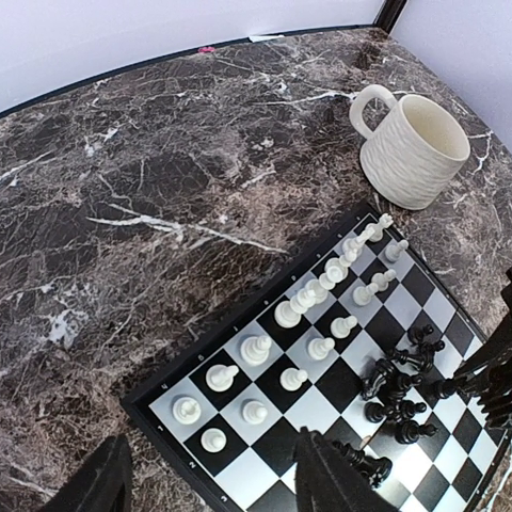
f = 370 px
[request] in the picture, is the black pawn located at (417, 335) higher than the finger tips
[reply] Yes
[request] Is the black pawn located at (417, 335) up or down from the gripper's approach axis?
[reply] Down
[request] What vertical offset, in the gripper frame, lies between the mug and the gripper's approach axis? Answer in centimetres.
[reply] 6.0 centimetres up
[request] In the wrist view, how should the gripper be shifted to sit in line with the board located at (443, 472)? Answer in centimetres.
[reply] 19.2 centimetres to the right; 16.3 centimetres down
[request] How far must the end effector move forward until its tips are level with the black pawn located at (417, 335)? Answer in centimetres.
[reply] Around 15.3 centimetres
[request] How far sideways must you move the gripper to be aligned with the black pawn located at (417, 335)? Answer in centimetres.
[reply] 17.2 centimetres to the right
